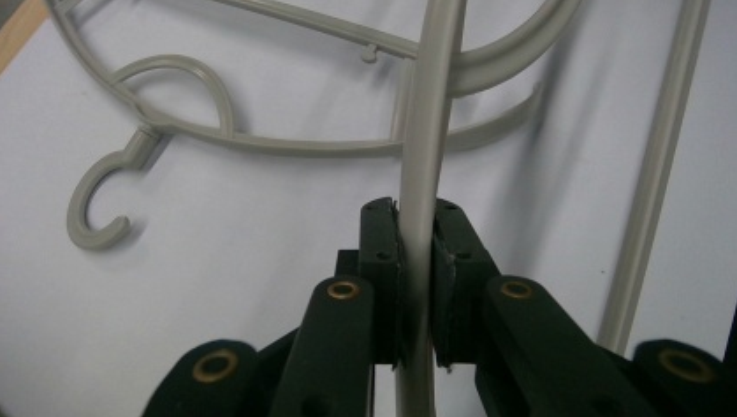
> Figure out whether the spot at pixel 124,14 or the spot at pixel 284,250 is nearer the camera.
The spot at pixel 284,250.
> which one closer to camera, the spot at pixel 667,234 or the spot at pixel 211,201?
The spot at pixel 667,234.
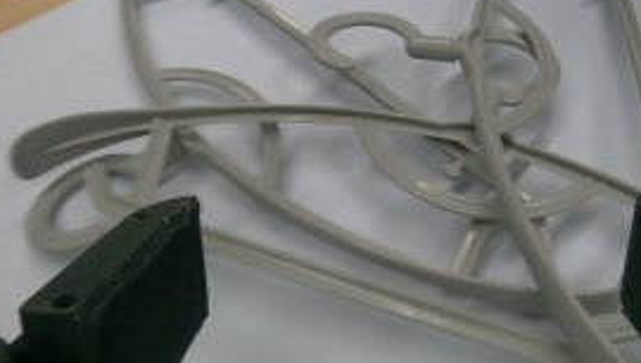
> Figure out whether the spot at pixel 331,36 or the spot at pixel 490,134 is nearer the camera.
The spot at pixel 490,134.
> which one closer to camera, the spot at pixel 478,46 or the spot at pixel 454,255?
The spot at pixel 454,255.
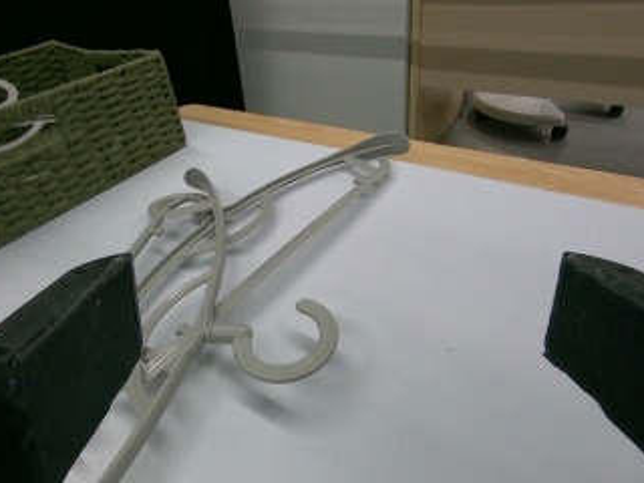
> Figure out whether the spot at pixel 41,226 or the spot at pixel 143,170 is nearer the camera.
The spot at pixel 41,226.
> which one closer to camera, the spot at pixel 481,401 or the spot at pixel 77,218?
The spot at pixel 481,401.
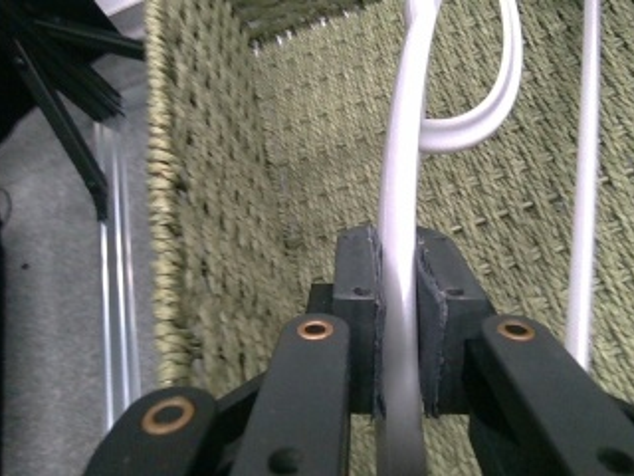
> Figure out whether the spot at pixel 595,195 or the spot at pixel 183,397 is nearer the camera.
The spot at pixel 183,397.
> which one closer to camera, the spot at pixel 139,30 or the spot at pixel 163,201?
The spot at pixel 163,201.
